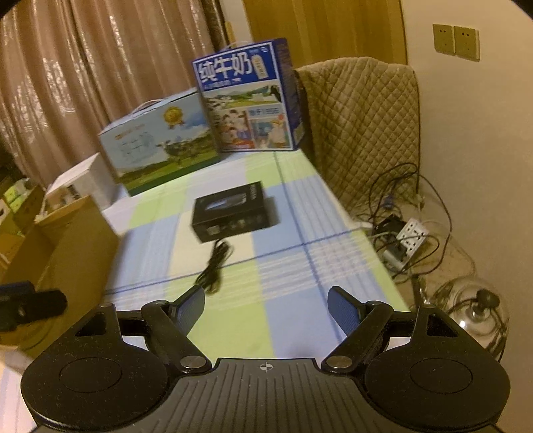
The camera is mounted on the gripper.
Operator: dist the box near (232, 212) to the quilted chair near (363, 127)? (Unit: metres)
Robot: roughly 0.522m
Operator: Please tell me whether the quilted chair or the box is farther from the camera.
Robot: the quilted chair
